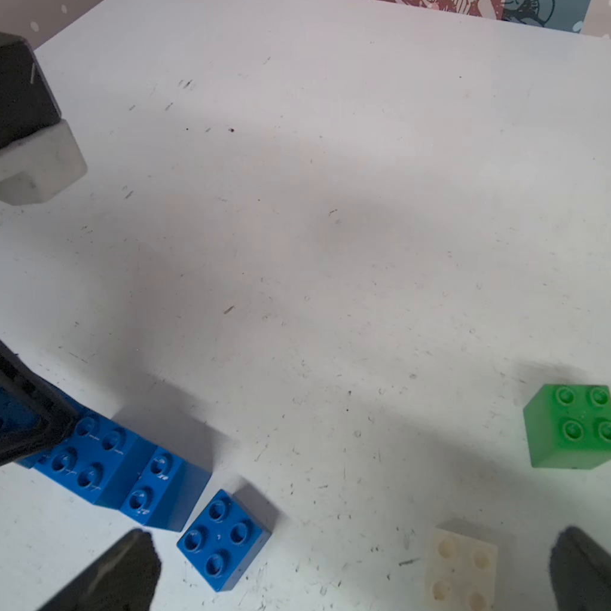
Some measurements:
1. Looking at the picture, what's the actual width of the blue brick located at (223, 541), in centimetres?
3.5
2. What's the distance between the blue brick located at (223, 541) and the stepped blue block located at (159, 504), in centimetres?
3.5
